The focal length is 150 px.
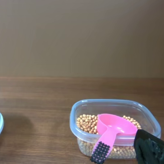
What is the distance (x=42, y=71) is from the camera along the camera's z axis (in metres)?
0.621

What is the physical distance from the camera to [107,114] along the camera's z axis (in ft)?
1.064

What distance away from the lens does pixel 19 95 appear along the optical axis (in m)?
0.487

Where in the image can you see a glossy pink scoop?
(115, 125)

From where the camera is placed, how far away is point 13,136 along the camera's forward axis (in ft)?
1.059

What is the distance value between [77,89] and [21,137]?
0.273 m

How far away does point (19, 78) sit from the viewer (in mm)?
606

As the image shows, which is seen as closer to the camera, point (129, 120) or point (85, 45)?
point (129, 120)

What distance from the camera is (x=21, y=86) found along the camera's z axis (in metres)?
0.539

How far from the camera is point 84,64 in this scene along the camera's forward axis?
616mm

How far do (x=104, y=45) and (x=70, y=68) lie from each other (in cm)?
16.2

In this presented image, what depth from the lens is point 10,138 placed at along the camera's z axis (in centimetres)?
31.8

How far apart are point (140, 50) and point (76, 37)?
0.255 meters

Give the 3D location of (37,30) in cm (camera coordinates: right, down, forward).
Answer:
(-16.7, -19.6, 54.2)

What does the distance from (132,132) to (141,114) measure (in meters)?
0.052

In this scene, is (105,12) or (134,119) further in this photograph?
(105,12)

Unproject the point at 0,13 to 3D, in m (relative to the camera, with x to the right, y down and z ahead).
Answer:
(-0.298, -0.251, 0.503)

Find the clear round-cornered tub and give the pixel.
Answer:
[147,119]

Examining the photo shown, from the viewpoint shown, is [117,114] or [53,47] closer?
[117,114]
